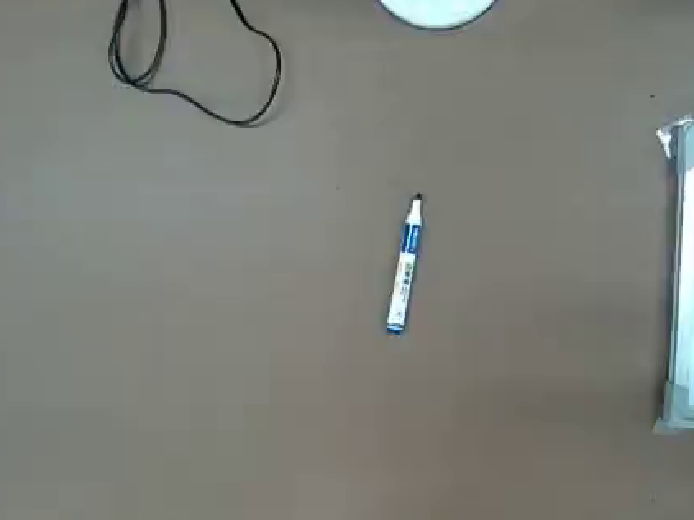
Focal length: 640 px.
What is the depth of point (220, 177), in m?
0.617
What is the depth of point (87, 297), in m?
0.636
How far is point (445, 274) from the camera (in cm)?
62.7
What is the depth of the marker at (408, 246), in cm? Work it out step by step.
Actual span ≈ 13.4 cm
Edge pixels: (394, 334), (417, 196)
Span in pixels = √((417 − 394)² + (334 − 196)²) = 140 px
Depth = focal length × actual span / span in pixels = 640 × 13.4 / 140 = 61.3 cm
